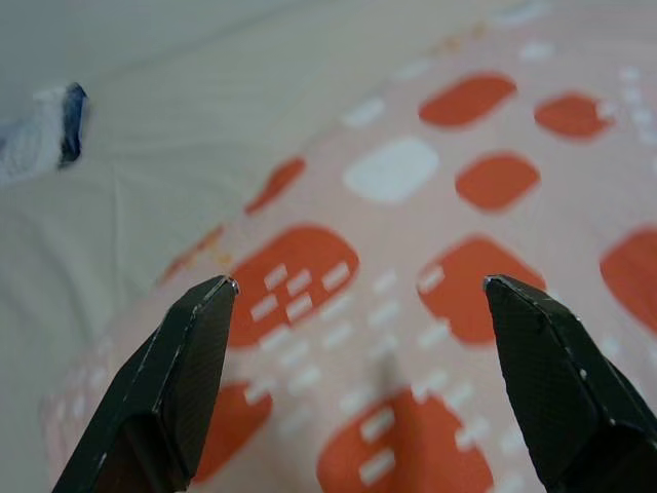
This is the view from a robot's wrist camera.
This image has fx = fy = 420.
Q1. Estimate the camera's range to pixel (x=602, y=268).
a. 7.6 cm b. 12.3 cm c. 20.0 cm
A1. c. 20.0 cm

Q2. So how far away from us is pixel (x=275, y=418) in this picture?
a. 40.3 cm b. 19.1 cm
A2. b. 19.1 cm

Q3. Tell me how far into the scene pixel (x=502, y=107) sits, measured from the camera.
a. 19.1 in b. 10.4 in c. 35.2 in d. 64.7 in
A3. b. 10.4 in

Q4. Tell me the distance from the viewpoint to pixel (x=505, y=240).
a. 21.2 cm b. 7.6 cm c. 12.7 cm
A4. a. 21.2 cm

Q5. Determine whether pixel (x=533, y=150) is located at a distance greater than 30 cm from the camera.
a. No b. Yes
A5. a. No

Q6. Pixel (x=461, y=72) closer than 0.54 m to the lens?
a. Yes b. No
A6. a. Yes

